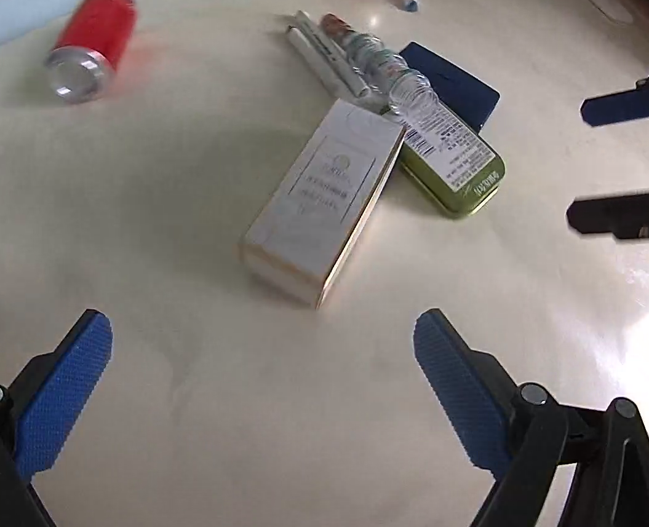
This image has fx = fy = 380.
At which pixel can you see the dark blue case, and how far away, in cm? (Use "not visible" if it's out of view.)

<453, 83>, 28 centimeters

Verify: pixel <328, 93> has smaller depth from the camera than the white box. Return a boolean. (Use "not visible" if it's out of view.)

False

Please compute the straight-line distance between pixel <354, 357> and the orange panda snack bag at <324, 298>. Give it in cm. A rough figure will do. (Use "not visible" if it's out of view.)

not visible

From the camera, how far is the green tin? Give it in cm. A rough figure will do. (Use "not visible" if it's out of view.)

24

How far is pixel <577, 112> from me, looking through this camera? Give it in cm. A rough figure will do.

32

